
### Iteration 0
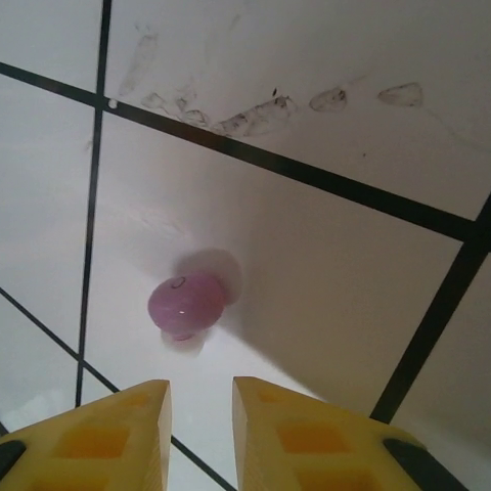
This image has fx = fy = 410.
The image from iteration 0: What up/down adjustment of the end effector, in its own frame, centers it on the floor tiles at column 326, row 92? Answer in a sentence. In the tool frame, the floor tiles at column 326, row 92's up/down displacement from the approach line is 6.5 cm up.

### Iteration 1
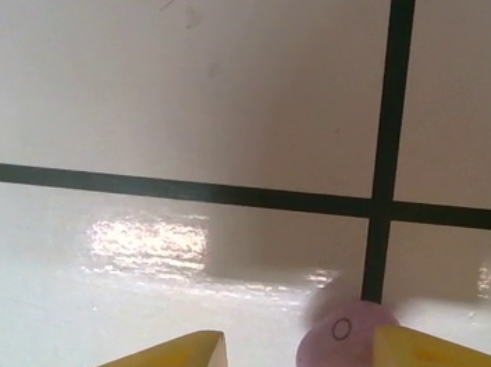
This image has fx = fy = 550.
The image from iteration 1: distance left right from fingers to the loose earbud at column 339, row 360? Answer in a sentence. Compared with the fingertips, the loose earbud at column 339, row 360 sits off to the side by 0.7 cm right.
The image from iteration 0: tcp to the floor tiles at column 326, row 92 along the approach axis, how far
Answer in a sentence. Projected onto the approach axis, the distance from the fingertips to the floor tiles at column 326, row 92 comes to 1.5 cm.
